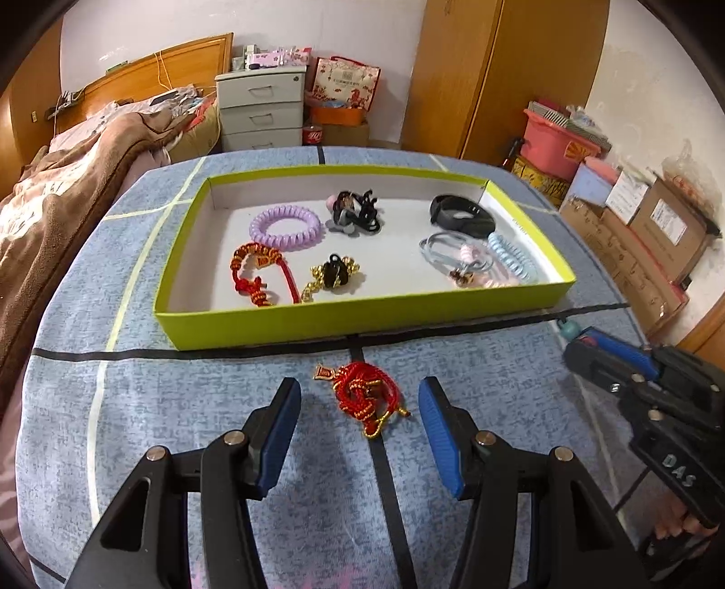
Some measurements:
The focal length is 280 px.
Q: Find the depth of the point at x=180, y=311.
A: 13.2 cm
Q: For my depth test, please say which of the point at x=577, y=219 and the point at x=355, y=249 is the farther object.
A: The point at x=577, y=219
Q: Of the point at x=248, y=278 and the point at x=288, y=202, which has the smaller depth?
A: The point at x=248, y=278
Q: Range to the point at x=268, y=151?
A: 29.6 cm
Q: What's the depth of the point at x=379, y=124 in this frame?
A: 144.8 cm
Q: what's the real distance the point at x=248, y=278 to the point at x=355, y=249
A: 7.6 cm
